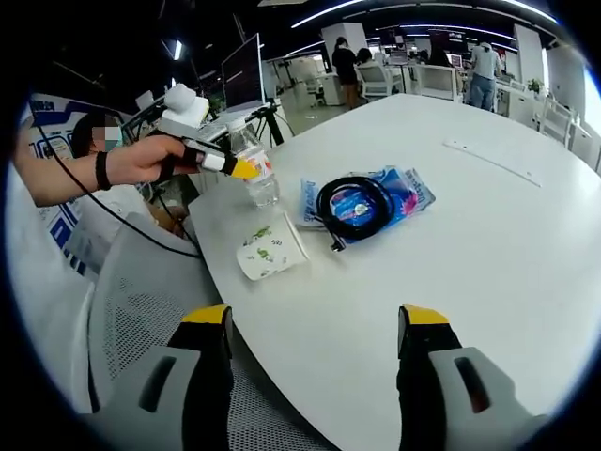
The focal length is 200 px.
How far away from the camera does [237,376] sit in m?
0.16

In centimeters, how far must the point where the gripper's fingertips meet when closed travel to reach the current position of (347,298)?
9.5

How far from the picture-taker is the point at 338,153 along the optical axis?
0.47m

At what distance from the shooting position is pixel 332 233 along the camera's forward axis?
0.797 ft

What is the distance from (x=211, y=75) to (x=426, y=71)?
4488 mm

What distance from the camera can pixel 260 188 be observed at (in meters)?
0.33

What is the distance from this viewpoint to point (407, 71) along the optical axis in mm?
2679

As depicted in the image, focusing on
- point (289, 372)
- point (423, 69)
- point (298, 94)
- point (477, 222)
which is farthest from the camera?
point (298, 94)

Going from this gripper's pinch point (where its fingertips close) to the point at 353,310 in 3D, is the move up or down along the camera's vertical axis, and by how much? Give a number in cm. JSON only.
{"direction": "down", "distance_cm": 4.4}

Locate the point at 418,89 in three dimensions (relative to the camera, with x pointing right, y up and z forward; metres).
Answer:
(1.199, 1.427, 1.577)

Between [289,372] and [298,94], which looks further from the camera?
[298,94]

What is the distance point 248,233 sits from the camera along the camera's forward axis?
1.109ft

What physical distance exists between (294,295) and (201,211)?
1.163ft

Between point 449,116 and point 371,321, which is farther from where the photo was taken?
point 449,116

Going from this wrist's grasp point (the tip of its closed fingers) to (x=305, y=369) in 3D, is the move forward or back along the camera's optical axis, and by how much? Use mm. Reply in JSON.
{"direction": "forward", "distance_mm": 33}

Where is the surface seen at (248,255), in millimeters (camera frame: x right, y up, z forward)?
(-74, -43, 232)

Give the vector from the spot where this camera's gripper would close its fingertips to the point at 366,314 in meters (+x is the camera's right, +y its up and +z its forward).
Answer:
(0.051, -0.046, 0.062)

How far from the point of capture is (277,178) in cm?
45.0

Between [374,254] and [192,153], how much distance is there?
0.929 feet

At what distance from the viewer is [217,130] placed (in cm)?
47.9

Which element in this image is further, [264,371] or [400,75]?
[400,75]

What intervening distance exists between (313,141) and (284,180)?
21.3cm

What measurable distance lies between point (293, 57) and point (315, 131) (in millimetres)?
4978

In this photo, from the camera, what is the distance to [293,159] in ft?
1.67

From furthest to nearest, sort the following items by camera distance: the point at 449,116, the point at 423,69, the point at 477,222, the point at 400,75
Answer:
1. the point at 400,75
2. the point at 423,69
3. the point at 449,116
4. the point at 477,222

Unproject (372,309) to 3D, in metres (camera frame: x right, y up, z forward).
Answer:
(0.069, -0.097, 0.192)

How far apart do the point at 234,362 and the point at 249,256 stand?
135 millimetres
